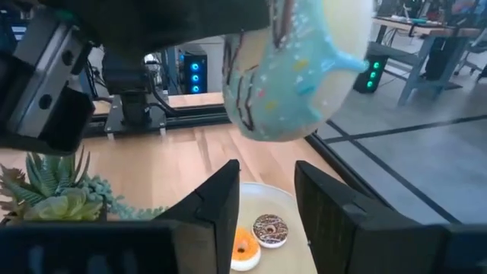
Can you estimate how wide the mini brown-iced donut at column 269, row 228 actually is?
[1] 9.9 centimetres
[2] 4.8 centimetres
[2]

Figure out whether the plant at column 68, row 206 or the mini brown-iced donut at column 269, row 228 is nearer the camera.
[1] the mini brown-iced donut
[2] the plant
[2]

